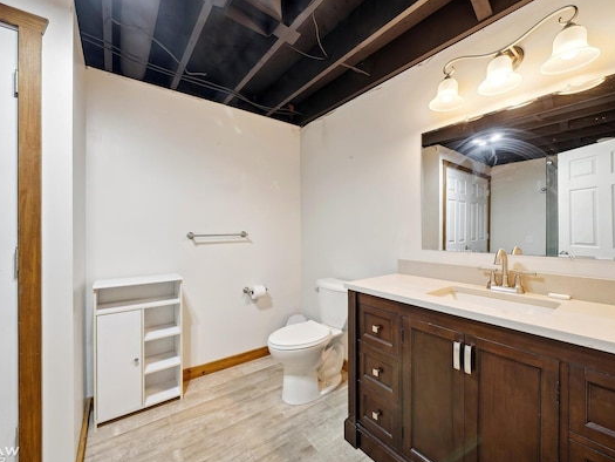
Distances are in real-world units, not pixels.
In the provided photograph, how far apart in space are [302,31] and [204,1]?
647mm

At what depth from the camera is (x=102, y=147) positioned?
1.92 metres

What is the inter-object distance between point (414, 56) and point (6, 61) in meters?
2.09

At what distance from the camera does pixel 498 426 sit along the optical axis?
1027 millimetres

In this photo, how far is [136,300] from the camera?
197 centimetres

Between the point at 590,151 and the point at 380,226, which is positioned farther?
the point at 380,226

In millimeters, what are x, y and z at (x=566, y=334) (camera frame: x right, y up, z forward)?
(800, -320, 853)

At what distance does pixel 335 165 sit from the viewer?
247cm

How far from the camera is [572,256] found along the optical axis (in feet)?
4.19

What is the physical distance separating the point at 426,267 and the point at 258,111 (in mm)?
2180

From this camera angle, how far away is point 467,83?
1616 mm

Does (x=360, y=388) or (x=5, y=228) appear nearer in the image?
(x=5, y=228)

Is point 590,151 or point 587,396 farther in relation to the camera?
point 590,151

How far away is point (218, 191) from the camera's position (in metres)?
2.40

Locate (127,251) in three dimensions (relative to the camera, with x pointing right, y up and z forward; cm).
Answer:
(-132, -15, 201)

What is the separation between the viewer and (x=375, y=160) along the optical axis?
2.13 metres

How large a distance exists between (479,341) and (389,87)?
5.80ft

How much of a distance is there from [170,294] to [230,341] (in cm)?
71

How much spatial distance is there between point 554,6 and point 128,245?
9.31ft

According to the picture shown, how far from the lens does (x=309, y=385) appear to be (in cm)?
198

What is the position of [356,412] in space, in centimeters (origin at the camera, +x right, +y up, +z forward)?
(28, -103, 157)

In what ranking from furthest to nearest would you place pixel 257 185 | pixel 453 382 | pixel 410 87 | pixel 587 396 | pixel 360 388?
pixel 257 185 > pixel 410 87 > pixel 360 388 > pixel 453 382 > pixel 587 396

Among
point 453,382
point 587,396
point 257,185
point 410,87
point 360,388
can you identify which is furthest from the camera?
point 257,185
